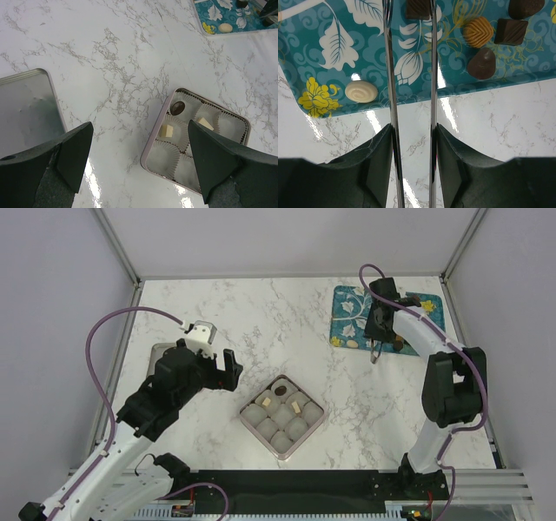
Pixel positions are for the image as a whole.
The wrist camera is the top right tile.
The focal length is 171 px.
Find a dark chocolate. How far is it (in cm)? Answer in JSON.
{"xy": [418, 8], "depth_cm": 17.2}
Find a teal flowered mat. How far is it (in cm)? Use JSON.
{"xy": [334, 26], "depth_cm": 18.6}
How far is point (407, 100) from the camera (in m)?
0.207
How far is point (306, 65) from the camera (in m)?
0.200
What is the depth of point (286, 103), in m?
0.220
